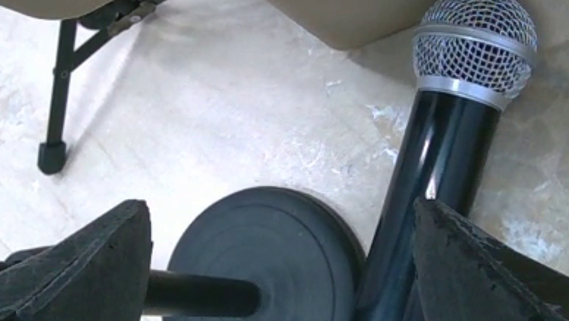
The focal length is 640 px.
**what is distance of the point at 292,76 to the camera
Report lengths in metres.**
The camera is 0.336 m from the point at 292,76.

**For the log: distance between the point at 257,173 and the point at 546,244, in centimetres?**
~14.4 cm

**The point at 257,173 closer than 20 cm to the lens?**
no

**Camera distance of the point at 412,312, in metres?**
It's roughly 0.250 m from the lens.

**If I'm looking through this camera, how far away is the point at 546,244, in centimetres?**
26.1 cm, roughly.

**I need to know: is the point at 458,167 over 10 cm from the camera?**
yes

